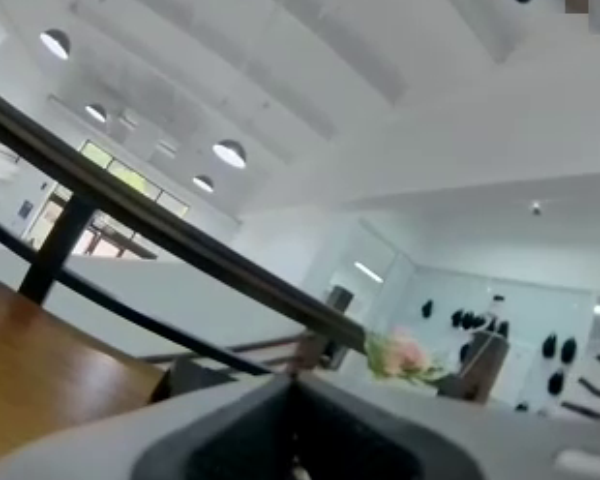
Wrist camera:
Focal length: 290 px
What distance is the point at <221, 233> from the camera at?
6.39 m
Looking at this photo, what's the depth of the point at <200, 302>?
2.27 m
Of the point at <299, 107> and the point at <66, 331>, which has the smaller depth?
the point at <66, 331>
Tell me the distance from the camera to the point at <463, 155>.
2.37 m
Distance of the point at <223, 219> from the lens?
6.52 m
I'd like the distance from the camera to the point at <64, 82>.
4.44 m
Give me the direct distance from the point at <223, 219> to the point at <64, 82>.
4.57 m
